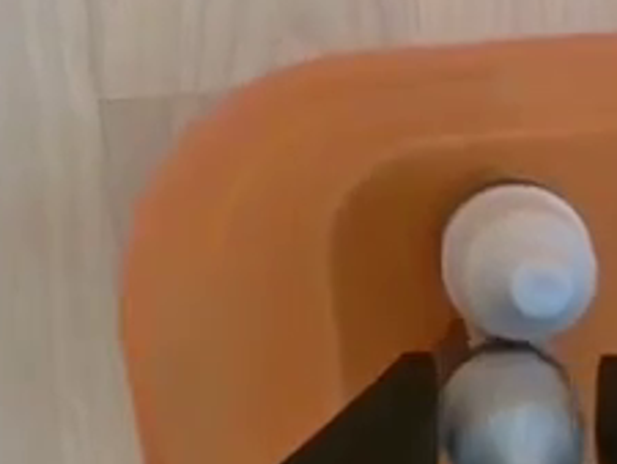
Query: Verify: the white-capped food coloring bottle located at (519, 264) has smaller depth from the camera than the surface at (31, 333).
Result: yes
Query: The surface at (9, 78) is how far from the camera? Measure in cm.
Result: 13.7 centimetres or so.
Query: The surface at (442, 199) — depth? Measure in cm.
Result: Estimated at 12.8 centimetres.
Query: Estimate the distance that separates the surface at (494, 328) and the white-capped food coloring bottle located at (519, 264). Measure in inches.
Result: Roughly 0.4 inches.
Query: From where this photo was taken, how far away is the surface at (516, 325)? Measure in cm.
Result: 10.6 centimetres, roughly.
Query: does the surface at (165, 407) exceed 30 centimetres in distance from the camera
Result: no
